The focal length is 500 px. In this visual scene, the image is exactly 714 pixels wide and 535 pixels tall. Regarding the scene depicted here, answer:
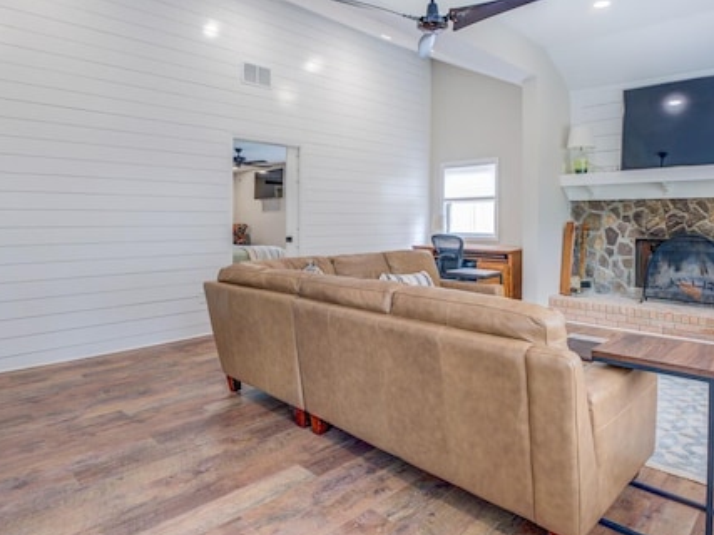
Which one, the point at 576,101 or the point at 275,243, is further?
the point at 275,243

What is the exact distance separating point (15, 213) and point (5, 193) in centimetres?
17

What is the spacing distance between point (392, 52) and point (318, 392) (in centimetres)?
576

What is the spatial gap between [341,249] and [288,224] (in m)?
0.85

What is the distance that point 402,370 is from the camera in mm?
2115

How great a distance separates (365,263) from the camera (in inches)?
168

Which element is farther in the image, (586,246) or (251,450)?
(586,246)

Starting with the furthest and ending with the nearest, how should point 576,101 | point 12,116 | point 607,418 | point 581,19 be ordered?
point 576,101 > point 581,19 > point 12,116 > point 607,418

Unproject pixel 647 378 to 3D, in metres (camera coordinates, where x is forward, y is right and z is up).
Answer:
(2.05, 1.17, -0.45)

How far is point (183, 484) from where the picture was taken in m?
2.26

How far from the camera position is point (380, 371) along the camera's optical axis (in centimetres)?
222

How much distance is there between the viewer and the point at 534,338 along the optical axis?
1.70 m

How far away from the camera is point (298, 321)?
2640mm

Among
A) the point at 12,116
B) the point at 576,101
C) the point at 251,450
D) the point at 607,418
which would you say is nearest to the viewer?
the point at 607,418

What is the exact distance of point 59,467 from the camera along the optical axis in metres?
2.40

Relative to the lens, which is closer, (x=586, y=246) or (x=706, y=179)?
(x=706, y=179)

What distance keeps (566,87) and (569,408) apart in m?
5.79

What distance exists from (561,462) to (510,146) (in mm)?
5825

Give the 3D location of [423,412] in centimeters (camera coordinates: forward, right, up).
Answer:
(207, 27, -60)

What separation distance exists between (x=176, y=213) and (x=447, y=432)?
3.77 m

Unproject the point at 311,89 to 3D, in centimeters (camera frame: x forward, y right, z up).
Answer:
(595, -55, 213)

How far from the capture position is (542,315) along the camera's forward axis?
1.72 m

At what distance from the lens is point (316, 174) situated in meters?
6.09
